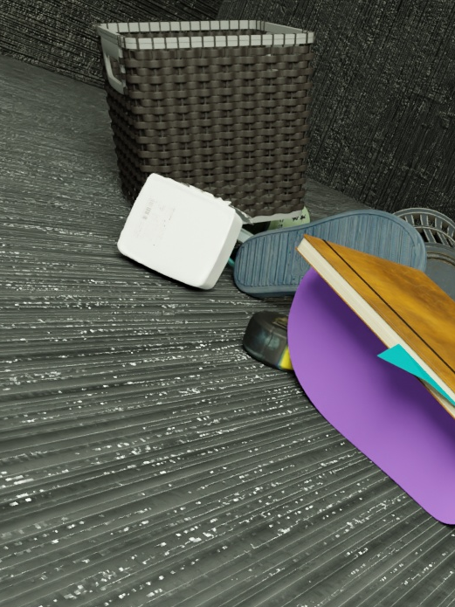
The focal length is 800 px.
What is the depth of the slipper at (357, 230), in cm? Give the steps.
Edges: (231, 271), (421, 236)
Actual size across the line of sight ≈ 21.8 cm
Size in pixels = √((421 − 231)² + (271 − 236)²) = 193 px
Distance = focal length × actual size ÷ size in pixels = 800 × 21.8 ÷ 193 = 90.4 cm
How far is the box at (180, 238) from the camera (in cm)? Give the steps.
Edges: (130, 209), (230, 254)
Actual size across the line of sight ≈ 12.4 cm
Size in pixels = √((230 − 130)² + (254 − 209)²) = 110 px
Distance = focal length × actual size ÷ size in pixels = 800 × 12.4 ÷ 110 = 90.2 cm
